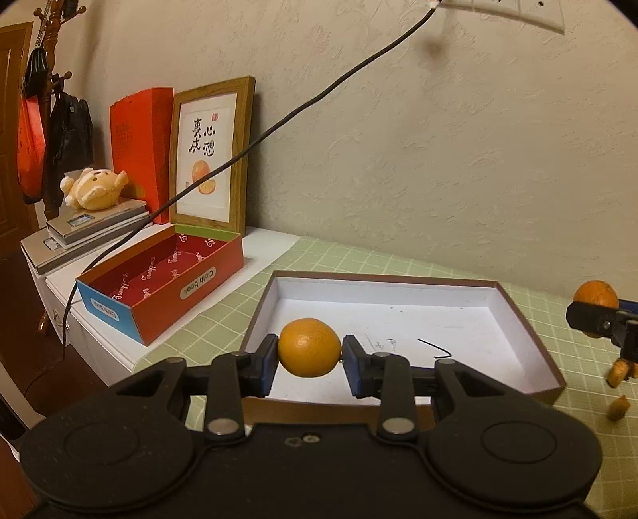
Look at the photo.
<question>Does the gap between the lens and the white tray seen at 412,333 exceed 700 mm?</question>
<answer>no</answer>
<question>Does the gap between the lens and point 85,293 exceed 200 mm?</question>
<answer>yes</answer>
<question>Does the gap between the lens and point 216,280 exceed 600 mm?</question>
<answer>no</answer>
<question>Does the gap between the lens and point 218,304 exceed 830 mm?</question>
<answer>no</answer>
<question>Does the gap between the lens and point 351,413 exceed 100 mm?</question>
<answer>yes</answer>
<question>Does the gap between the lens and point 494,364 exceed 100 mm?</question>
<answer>yes</answer>
